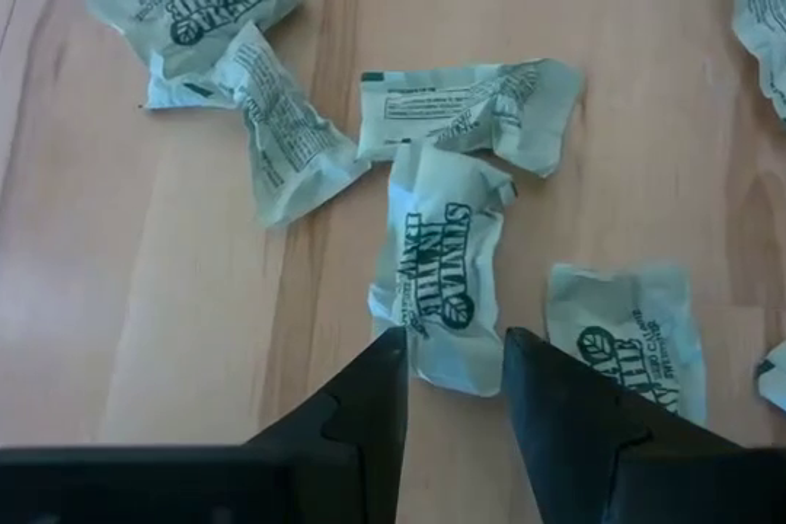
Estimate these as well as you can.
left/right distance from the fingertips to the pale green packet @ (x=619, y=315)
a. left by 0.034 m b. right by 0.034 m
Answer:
b
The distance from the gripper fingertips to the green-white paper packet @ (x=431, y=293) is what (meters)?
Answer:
0.015 m
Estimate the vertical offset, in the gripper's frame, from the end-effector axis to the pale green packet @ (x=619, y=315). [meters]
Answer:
Up by 0.011 m
